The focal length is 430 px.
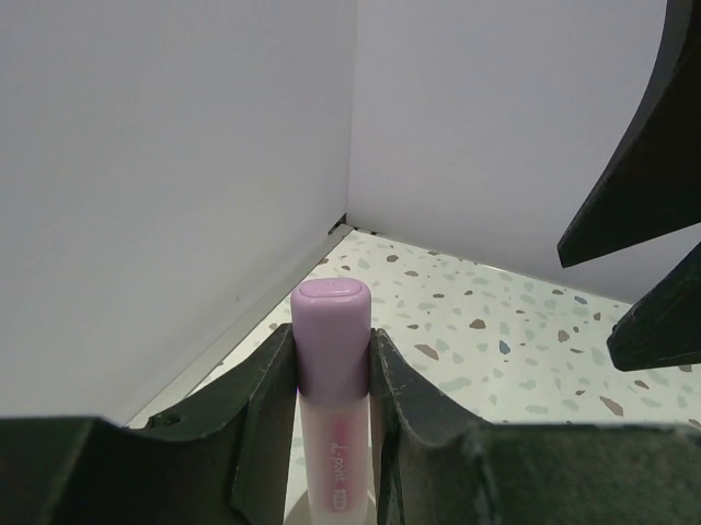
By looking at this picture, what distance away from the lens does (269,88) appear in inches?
16.15

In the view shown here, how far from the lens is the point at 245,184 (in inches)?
16.43

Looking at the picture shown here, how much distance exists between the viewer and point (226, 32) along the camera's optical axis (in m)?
0.337

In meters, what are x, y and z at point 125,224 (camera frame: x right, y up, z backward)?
(-0.162, 0.029, -0.297)

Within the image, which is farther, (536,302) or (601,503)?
(536,302)

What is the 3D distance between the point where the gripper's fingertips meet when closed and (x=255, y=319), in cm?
31.2

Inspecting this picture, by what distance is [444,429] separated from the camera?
0.222 feet

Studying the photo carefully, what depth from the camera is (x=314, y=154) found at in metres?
0.531

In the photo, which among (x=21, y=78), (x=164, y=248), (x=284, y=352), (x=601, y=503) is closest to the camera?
(x=601, y=503)

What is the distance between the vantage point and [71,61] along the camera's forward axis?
0.767 ft

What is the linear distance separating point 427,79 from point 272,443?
1.759ft

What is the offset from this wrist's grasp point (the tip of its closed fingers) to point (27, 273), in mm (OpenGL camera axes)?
(-181, 20, -94)

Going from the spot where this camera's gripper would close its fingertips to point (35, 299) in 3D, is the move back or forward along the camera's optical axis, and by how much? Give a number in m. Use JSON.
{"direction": "forward", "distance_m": 0.102}

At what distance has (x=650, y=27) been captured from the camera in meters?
0.427

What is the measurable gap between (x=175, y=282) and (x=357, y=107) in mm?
363

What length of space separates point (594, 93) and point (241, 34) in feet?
1.245

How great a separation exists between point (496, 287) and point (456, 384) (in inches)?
6.92

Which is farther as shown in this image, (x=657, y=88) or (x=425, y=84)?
(x=425, y=84)

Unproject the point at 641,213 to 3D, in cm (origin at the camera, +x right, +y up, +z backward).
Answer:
(12.0, 2.2, -17.8)

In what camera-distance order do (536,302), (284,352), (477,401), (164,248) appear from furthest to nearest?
(536,302) > (477,401) > (164,248) > (284,352)

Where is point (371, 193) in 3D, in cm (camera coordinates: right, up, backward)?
(2.2, 11.0, -64.6)

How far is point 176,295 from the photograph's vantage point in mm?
367

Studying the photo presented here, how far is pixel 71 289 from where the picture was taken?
0.271m

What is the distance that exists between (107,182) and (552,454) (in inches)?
12.15

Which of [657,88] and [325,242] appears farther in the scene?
[325,242]

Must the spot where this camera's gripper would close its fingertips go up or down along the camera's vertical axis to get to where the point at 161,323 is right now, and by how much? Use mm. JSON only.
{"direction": "down", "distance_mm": 24}

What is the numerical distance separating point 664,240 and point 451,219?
0.258 m
